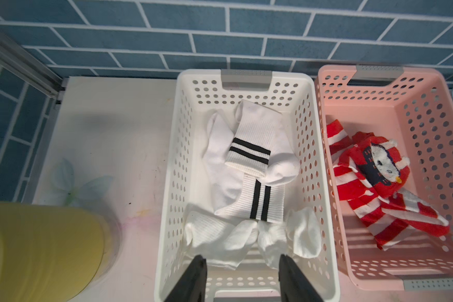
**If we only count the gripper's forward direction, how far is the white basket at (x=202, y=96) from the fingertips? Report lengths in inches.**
10.2 in

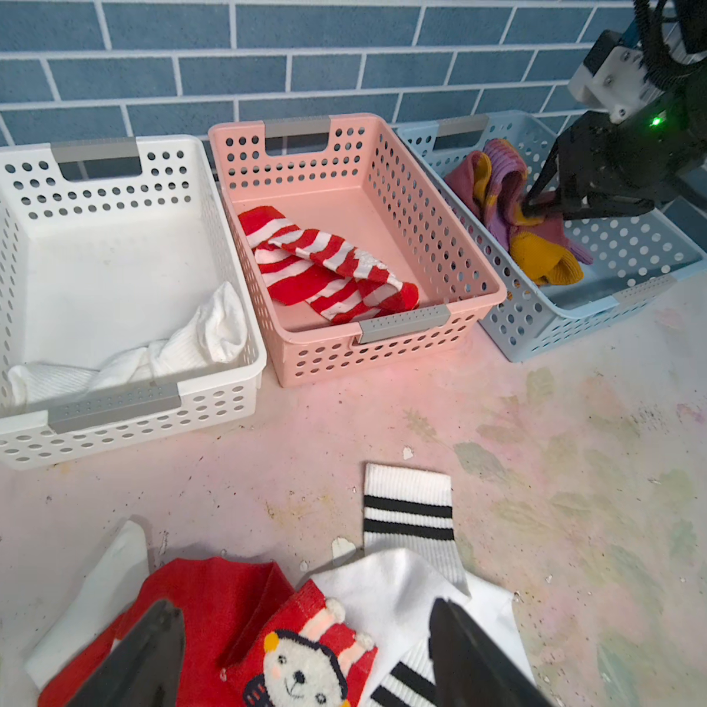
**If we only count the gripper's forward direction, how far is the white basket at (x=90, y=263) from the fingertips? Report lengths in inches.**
14.4 in

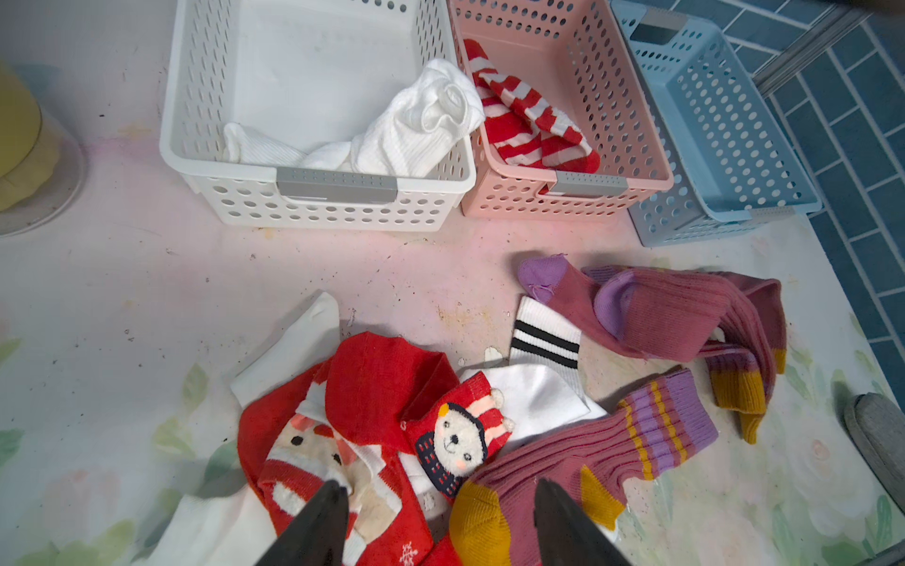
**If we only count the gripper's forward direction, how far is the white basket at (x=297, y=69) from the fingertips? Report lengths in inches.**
13.4 in

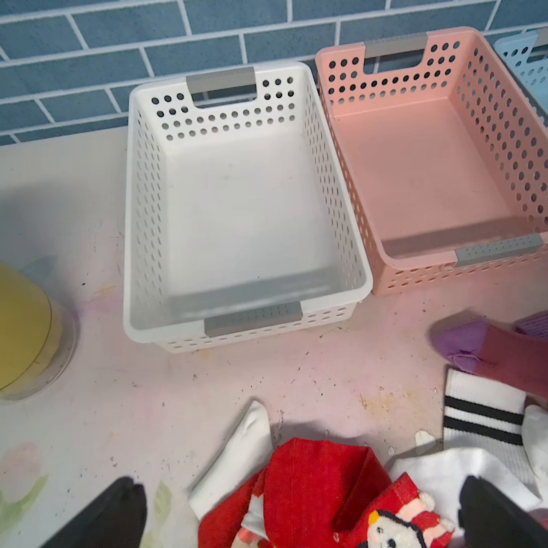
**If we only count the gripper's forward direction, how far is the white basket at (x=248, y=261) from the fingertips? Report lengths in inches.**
11.6 in

